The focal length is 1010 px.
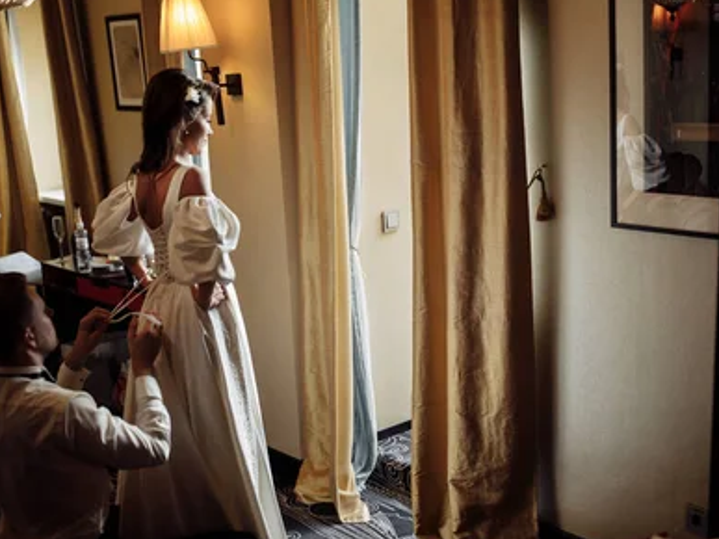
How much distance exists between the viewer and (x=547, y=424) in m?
3.29

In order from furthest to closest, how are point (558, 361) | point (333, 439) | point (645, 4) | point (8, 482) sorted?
point (333, 439), point (558, 361), point (645, 4), point (8, 482)

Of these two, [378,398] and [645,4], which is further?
[378,398]

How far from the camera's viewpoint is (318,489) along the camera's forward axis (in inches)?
157

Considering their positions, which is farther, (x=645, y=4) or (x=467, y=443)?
(x=467, y=443)

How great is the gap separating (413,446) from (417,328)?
0.42m

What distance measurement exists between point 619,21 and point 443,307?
1.08 m

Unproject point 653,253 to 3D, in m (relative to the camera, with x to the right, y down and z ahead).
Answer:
(0.84, -0.05, 2.84)

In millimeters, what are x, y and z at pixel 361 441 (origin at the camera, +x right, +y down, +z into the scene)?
(8, 680, 3990)

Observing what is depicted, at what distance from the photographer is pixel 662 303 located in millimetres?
2839

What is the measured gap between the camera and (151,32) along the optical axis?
14.7 feet

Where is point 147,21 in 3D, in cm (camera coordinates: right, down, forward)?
(-91, -107, 448)

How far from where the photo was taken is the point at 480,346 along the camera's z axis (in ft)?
10.4

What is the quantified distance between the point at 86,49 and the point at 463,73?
321 centimetres

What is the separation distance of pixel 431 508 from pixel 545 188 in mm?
1193

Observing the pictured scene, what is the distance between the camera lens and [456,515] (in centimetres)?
332

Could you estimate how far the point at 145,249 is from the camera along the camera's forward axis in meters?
3.31

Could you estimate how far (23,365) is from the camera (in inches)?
88.9

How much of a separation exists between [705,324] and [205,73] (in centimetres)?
233

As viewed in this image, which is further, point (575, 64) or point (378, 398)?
point (378, 398)

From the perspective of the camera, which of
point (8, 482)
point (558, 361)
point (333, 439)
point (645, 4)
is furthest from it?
point (333, 439)

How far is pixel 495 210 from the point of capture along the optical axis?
3.07 meters

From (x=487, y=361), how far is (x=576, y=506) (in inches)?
22.7
